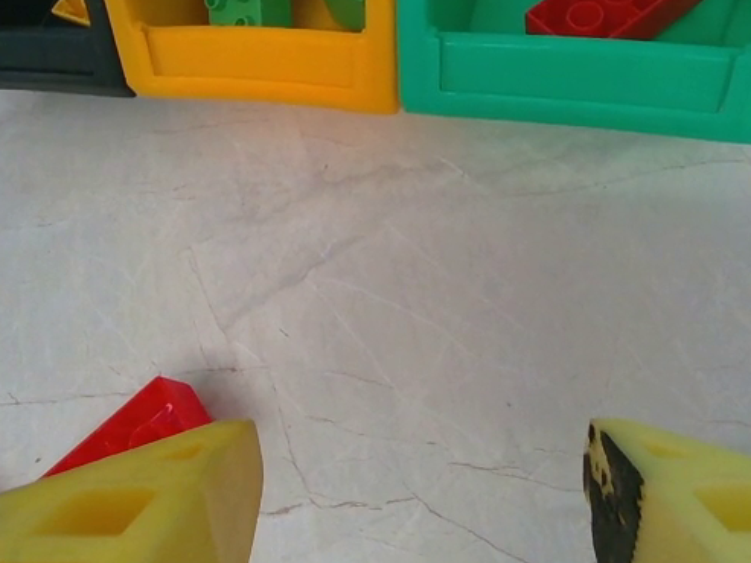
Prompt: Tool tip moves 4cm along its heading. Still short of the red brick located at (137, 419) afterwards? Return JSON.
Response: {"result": true}

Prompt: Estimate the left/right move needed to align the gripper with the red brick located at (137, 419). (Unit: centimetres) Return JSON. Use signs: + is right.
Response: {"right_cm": -9.4}

